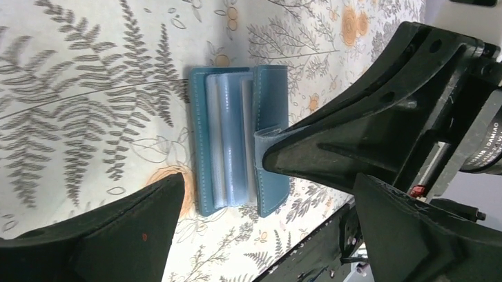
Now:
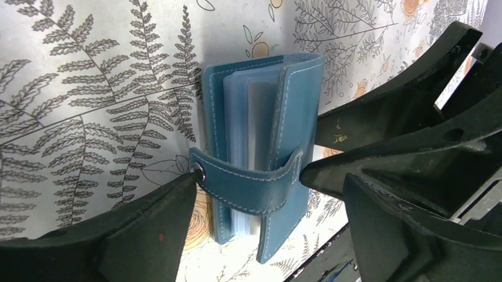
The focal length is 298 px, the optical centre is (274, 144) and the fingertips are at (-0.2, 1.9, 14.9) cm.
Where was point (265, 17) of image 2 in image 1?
[224, 37]
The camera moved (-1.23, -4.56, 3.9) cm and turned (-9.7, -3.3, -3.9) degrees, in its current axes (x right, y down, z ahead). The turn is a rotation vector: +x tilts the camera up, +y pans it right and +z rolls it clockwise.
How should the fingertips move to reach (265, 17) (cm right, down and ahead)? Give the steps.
In image 1: (224, 37)
Lens distortion: small
Without the rotation = (224, 37) rotated by (9.7, 3.3, 3.9) degrees = (248, -26)
Parallax in y = -26 - 17 = -43 px
Pixels from centre = -26 - 144 = -170 px
Depth = (focal length * move down - pixels from centre * move ahead) / parallax = (298 * (-4.56) - (-170) * 3.9) / (-43) = (-1358.88 - (-663)) / (-43) = -695.88 / (-43) = 16.2 cm
Right of the camera = (x - centre x) * depth / focal length = (265 - 274) * 16.2 / 298 = -0.5 cm
Down from the camera = (y - centre y) * depth / focal length = (17 - 144) * 16.2 / 298 = -6.9 cm
From the fingertips = (right, down, depth) - fingertips = (-0.5, -6.9, 16.2) - (-0.2, 1.9, 14.9) = (-0.3, -8.8, 1.3) cm
Between the fingers? no
